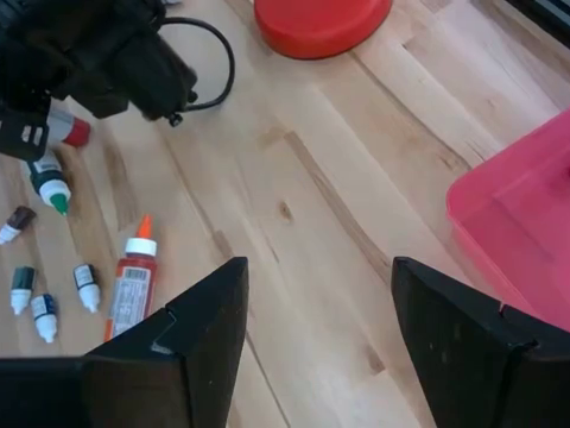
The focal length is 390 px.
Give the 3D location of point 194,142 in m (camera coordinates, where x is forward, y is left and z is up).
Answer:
(0.411, 0.096, 0.076)

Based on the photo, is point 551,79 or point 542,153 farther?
point 551,79

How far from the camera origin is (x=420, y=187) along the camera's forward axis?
1.051ft

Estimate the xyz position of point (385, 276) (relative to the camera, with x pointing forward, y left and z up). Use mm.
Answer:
(307, -80, -50)

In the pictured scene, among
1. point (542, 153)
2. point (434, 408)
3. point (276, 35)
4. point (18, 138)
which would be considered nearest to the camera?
point (434, 408)

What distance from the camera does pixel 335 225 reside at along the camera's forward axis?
33.3cm

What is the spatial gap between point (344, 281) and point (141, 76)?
0.223 metres

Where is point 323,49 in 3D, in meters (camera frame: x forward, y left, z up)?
(0.382, -0.039, 0.164)

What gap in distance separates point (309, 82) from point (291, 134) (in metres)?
0.060

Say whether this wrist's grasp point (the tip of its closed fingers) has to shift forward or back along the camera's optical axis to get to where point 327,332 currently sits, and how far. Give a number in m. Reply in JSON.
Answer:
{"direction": "forward", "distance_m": 0.198}

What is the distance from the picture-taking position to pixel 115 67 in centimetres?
28.5

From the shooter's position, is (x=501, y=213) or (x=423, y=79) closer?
(x=501, y=213)

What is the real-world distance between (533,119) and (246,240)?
0.263 m

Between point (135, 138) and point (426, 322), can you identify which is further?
point (135, 138)

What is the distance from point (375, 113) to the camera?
0.355 meters

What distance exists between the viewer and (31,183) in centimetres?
46.9

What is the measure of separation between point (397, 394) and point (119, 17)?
1.079 ft

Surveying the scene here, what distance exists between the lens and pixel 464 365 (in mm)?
74

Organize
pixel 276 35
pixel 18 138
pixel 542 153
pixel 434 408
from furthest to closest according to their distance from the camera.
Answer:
1. pixel 276 35
2. pixel 18 138
3. pixel 542 153
4. pixel 434 408

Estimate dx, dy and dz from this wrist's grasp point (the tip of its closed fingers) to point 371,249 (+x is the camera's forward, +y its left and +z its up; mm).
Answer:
(208, -58, -11)

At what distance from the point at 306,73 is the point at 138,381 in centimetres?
38.8

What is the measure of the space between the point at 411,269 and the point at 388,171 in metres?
0.246

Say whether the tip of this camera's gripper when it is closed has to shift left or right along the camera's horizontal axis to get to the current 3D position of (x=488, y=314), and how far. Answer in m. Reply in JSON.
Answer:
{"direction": "right", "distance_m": 0.027}

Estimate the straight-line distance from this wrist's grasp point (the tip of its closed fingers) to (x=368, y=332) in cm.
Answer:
20.8

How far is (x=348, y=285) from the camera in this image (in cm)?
31.3

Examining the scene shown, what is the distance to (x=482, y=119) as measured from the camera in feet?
1.056

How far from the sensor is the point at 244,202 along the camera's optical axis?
0.369 meters
